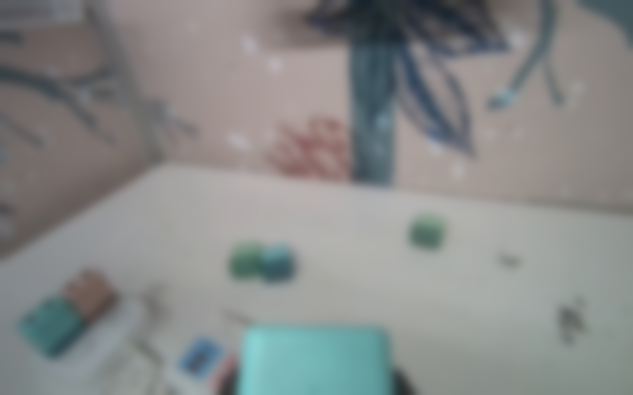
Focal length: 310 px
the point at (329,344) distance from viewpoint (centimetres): 8
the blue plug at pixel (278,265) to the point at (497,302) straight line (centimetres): 26
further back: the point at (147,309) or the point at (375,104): point at (375,104)
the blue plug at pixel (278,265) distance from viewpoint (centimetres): 40
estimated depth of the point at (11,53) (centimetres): 57
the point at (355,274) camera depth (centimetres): 41
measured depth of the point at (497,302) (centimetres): 35
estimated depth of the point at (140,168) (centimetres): 83
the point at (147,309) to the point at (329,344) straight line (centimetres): 37
